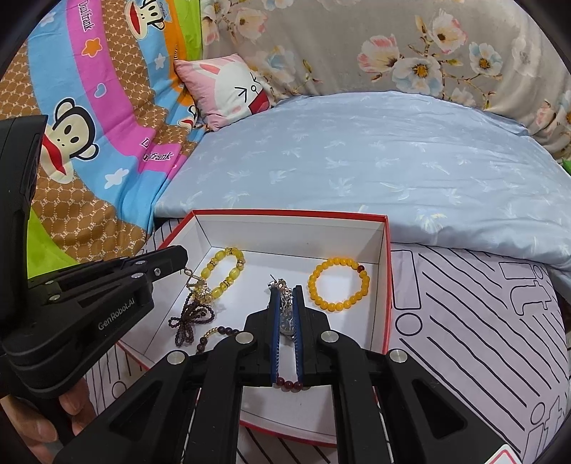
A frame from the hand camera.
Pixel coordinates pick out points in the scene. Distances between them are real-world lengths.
**The spot at pixel (321, 93) is how far from the spot at pixel (341, 249)? Tell me briefly.**
roughly 0.888 meters

**Distance of the spot at pixel (321, 93) from the lens? Answer in a sentence.**
It's about 0.818 meters away.

**Camera-to-spot at pixel (327, 298) range? Tell me briefly.**
0.209 meters from the camera.

**How much distance separates the camera from the spot at pixel (341, 249)? Tell me briefly.**
0.229 meters.

**depth of the spot at pixel (292, 407)
Answer in a sentence.**
It's about 0.138 meters away.

